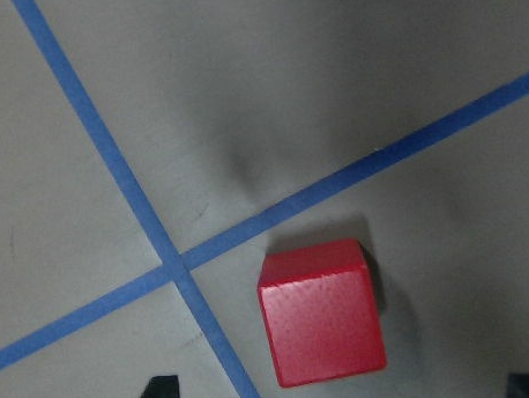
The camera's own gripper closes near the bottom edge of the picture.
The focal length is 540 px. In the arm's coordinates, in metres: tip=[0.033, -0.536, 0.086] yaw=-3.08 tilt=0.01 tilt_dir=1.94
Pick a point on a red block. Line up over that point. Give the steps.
Red block: pixel (317, 295)
Where the gripper would land: (335, 309)
Gap right in the image ≈ -0.008 m
Gap up in the image ≈ 0.005 m
Image right, in the arm's axes = (cos(yaw), sin(yaw)) = (cos(-3.08), sin(-3.08)) = (-0.998, -0.062)
Image up, in the arm's axes = (-sin(yaw), cos(yaw)) = (0.062, -0.998)
Move = gap right * image right + gap up * image up = -0.008 * (-0.998, -0.062) + 0.005 * (0.062, -0.998) = (0.008, -0.004) m
Target = tip + move = (0.033, -0.536) + (0.008, -0.004) = (0.041, -0.540) m
Distance to move = sqrt(0.008^2 + (-0.004)^2) = 0.009 m
Lined up to begin with (within 0.02 m)? 0.009 < 0.02, so yes
